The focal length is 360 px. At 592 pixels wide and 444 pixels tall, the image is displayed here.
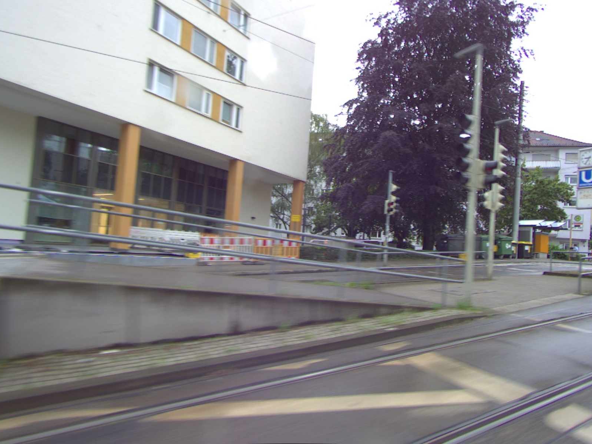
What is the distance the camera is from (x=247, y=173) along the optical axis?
23.7 meters

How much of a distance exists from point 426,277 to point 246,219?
15549 mm

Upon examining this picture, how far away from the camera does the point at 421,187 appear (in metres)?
22.0

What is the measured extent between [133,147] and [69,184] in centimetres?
363

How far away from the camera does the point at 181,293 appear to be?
595 centimetres

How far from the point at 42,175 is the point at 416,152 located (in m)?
21.8

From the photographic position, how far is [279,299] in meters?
5.03

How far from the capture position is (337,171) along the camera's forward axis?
25973 millimetres

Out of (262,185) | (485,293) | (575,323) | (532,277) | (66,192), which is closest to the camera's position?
(575,323)

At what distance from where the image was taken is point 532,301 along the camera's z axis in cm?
847

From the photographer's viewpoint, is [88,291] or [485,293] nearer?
[88,291]

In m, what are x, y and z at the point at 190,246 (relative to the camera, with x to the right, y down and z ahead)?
(-5.64, 1.28, 19.47)

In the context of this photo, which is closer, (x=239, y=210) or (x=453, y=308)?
(x=453, y=308)

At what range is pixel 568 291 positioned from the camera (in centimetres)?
1074

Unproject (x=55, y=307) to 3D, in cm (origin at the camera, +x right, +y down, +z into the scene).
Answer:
(-255, 87, 386)

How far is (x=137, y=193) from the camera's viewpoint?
758 inches

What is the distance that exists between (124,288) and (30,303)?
1839mm

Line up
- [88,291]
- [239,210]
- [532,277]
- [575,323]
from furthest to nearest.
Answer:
[239,210] → [532,277] → [575,323] → [88,291]

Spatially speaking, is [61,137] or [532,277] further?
[61,137]

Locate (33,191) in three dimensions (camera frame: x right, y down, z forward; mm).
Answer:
(-11074, -1248, 15353)

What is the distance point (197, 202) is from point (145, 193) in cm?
345

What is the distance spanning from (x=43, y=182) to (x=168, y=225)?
6530 millimetres

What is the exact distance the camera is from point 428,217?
2379 cm
